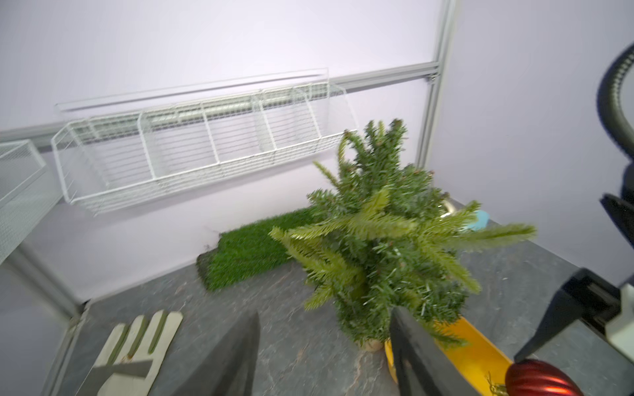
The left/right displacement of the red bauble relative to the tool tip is 18.1 centimetres to the right.
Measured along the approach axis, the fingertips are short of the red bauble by 3.9 centimetres.
